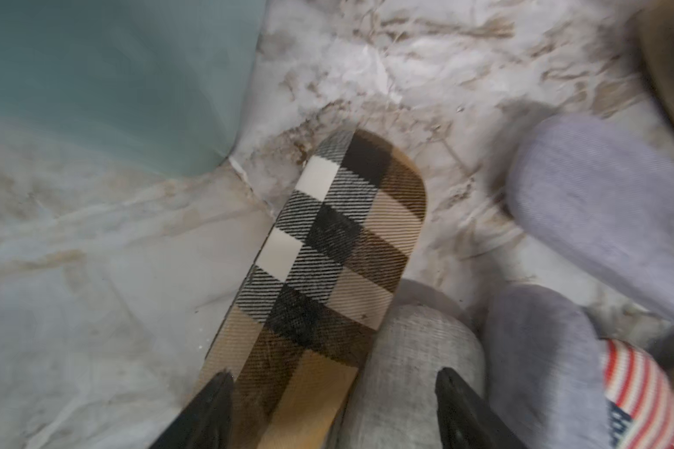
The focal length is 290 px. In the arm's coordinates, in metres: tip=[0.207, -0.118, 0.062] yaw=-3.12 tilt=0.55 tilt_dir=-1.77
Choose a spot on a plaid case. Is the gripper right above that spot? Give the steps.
Plaid case: at (292, 342)
Where the gripper would land: (326, 359)
Error right in the image ≈ -0.013 m
Error up in the image ≈ 0.007 m
Image right, in the arm's axes = (cos(yaw), sin(yaw)) = (cos(-3.12), sin(-3.12)) = (-1.000, -0.022)
Image up, in the arm's axes = (-sin(yaw), cos(yaw)) = (0.022, -1.000)
Move = error right × image right + error up × image up = -0.013 × (-1.000, -0.022) + 0.007 × (0.022, -1.000) = (0.013, -0.007) m
Target = tip + move = (0.207, -0.118) + (0.013, -0.007) = (0.220, -0.125) m
Length of the move = √(0.013² + (-0.007)²) = 0.015 m
Lined up (within 0.02 m)? 0.015 < 0.02, so yes
